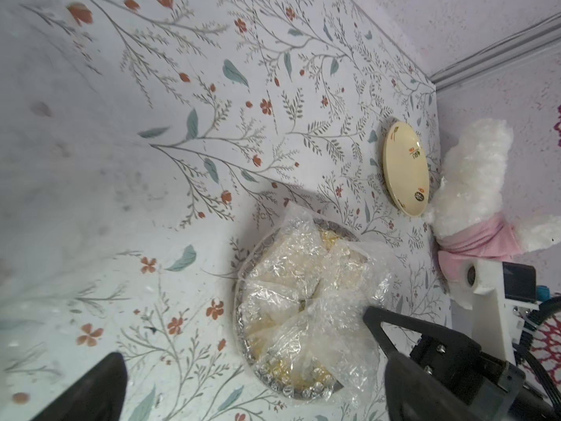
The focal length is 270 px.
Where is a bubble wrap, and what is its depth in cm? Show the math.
Location: (325, 275)
Opposite edges: (236, 289), (362, 315)
Size in the image = √((362 − 236)² + (315 − 289)²) = 129 px
Actual size ≈ 12.0 cm
Distance = focal length × actual size / size in the image = 270 × 12.0 / 129 = 25.1 cm
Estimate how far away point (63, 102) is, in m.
0.18
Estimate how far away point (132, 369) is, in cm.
18.4
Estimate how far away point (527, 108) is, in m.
0.53
